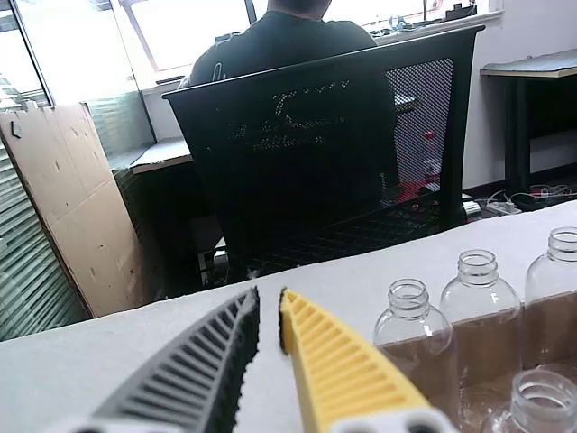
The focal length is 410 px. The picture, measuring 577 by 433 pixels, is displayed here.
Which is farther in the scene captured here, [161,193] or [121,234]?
[161,193]

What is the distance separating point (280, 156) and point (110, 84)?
3.491ft

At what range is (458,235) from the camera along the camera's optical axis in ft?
1.50

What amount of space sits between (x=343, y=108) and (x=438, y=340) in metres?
0.47

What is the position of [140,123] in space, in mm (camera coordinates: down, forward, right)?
(-384, 1653, -605)

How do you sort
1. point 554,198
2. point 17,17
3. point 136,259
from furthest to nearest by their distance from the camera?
point 554,198, point 136,259, point 17,17

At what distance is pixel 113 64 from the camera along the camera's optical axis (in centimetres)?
150.6

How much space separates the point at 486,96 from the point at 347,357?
2.06 m

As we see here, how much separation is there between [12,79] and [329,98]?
0.73m

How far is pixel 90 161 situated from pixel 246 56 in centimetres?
63.3

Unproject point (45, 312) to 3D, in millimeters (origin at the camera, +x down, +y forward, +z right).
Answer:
(188, 811, -485)

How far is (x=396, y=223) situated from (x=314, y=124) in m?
0.24

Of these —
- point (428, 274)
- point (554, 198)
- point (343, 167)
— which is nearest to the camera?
point (428, 274)

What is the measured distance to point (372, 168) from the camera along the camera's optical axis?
667 millimetres

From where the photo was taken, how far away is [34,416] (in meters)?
0.33

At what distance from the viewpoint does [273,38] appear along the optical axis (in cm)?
68.8

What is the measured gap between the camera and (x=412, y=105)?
62.8 centimetres

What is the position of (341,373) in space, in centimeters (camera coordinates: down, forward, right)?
(3.9, 10.3, 1.3)

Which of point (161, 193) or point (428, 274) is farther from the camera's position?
point (161, 193)

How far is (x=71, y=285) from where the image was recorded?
0.89 m

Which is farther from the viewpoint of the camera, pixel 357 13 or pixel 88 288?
pixel 357 13

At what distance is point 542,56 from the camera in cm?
187.3

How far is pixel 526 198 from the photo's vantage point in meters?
1.83
